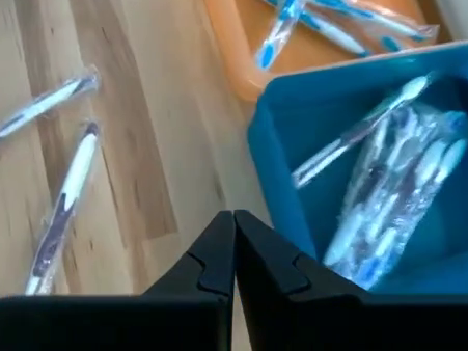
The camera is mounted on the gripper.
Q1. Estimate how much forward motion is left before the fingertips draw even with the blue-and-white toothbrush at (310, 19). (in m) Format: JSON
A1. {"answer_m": 0.253}

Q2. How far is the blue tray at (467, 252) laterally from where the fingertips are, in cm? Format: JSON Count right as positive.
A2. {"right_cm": 22.6}

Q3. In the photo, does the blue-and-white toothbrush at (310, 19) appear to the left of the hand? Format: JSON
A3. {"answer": false}

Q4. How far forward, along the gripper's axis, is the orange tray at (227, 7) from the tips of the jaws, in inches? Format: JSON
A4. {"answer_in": 7.2}

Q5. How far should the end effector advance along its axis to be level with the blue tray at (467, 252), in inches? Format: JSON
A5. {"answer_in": 6.2}

